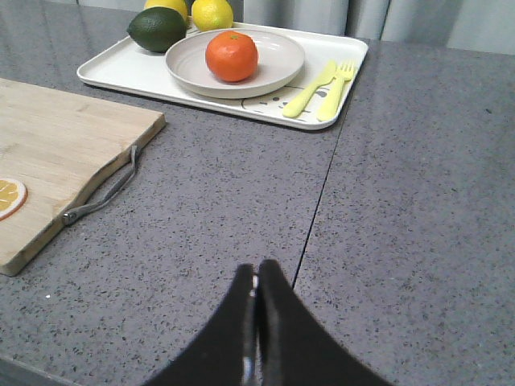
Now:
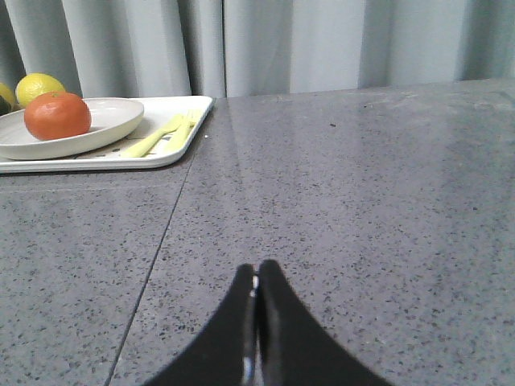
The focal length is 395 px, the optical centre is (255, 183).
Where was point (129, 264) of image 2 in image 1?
[290, 231]
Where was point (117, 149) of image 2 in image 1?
[277, 98]
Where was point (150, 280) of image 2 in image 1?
[306, 252]
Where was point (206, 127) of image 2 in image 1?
[357, 84]
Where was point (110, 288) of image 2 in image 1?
[278, 250]
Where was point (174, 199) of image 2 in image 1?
[324, 173]
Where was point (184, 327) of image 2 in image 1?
[331, 302]
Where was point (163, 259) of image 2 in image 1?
[316, 235]
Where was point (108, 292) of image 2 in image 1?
[276, 253]
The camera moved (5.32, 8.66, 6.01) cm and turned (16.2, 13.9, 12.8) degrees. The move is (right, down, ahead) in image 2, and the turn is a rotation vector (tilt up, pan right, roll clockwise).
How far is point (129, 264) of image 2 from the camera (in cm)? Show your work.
In image 1: (290, 231)
Lens distortion: small
Corrected for the turn = (290, 231) rotated by (-16.2, -13.9, -12.8) degrees = (217, 353)
Disparity in y = 353 - 264 = 89 px
Pixels from centre = 353 - 183 = 170 px
Depth = (focal length * move down - pixels from centre * move ahead) / disparity = (395 * 8.66 - 170 * 6.01) / 89 = (3420.7 - 1021.7) / 89 = 2399 / 89 = 27.0 cm
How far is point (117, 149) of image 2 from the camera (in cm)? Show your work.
In image 1: (277, 98)
Lens distortion: small
Corrected for the turn = (277, 98) rotated by (-16.2, -13.9, -12.8) degrees = (174, 218)
Disparity in y = 218 - 149 = 69 px
Pixels from centre = 218 - 183 = 35 px
Depth = (focal length * move down - pixels from centre * move ahead) / disparity = (395 * 8.66 - 35 * 6.01) / 69 = (3420.7 - 210.35) / 69 = 3210.35 / 69 = 46.5 cm
